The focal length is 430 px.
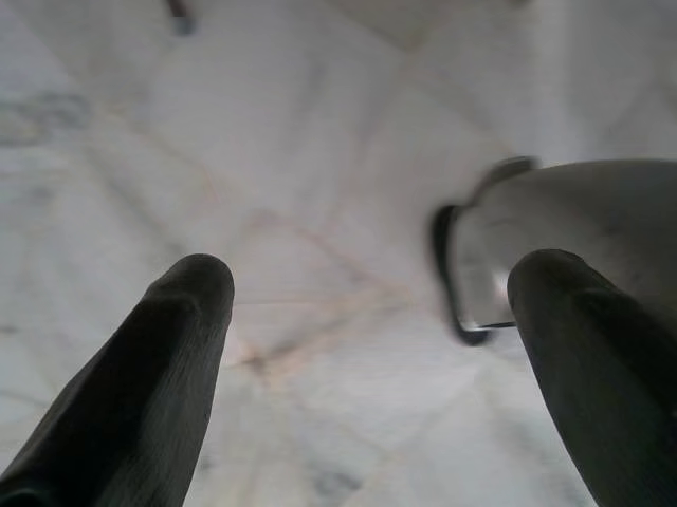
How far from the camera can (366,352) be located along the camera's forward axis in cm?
60.1

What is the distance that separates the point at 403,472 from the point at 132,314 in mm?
639

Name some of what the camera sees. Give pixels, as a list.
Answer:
- pale tiled floor (266, 158)

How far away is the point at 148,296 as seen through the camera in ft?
0.256

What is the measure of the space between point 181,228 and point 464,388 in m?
0.461

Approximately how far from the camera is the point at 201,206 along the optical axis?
0.621m

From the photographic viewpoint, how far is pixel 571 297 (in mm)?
78

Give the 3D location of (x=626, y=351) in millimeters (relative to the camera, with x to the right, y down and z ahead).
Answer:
(43, 15, 64)

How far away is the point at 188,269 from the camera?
0.089 meters

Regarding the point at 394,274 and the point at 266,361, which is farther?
the point at 266,361

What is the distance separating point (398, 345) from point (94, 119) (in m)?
0.559

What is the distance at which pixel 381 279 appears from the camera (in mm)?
581

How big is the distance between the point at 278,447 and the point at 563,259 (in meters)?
0.646

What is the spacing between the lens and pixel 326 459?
0.639m

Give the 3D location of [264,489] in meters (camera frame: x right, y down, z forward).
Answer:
(-0.120, 0.369, 0.667)

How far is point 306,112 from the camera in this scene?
581 millimetres
